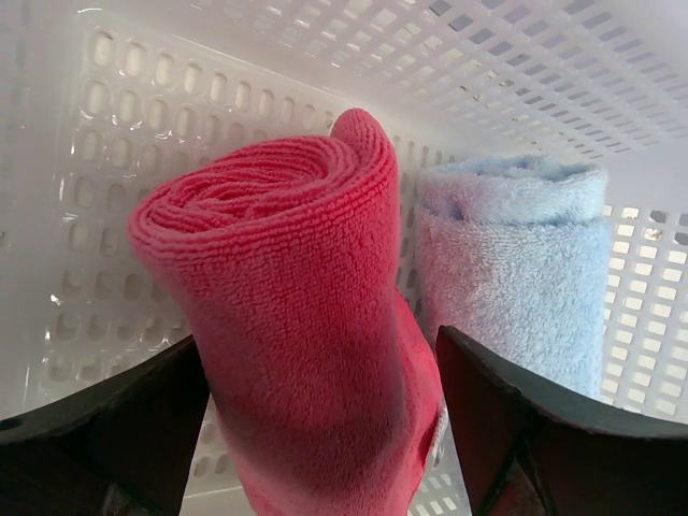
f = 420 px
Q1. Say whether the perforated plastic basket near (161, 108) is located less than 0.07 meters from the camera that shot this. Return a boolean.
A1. false

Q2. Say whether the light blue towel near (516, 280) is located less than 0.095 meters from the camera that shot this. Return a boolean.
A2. false

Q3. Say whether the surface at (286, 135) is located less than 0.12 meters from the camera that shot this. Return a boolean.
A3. false

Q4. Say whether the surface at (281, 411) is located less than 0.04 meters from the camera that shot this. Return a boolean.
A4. false

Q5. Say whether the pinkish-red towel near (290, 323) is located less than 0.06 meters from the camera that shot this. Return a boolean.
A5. false

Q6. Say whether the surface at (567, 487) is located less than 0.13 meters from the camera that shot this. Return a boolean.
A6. true

